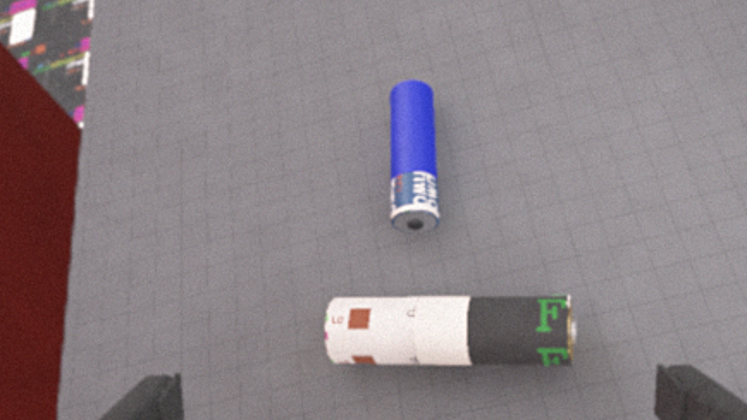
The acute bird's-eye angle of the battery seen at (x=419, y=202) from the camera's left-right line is 90 deg.
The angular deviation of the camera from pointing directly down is 36 deg.
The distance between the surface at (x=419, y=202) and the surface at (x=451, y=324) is 4.3 centimeters.
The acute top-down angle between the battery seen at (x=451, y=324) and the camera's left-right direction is 7 deg.
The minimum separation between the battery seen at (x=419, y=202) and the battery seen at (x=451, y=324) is 2.5 centimeters.
